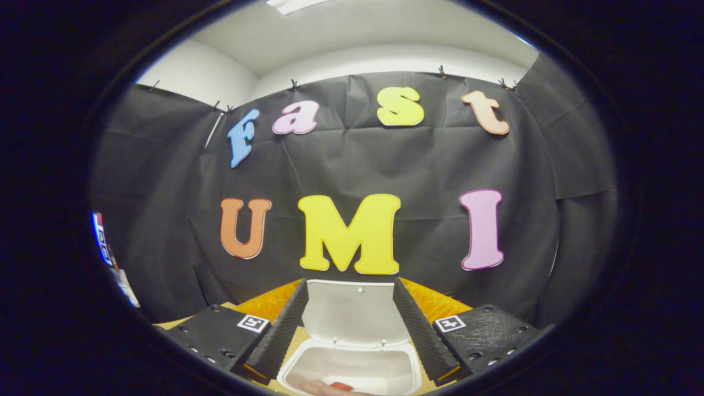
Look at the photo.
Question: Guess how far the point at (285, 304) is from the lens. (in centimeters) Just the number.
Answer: 9.6

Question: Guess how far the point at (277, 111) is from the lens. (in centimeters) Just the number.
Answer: 74.6

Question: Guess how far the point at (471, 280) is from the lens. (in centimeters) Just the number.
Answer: 45.2

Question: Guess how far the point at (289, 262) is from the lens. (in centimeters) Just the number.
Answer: 60.0

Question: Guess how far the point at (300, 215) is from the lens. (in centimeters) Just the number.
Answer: 62.2

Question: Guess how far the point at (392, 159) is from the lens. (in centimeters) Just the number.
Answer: 59.6

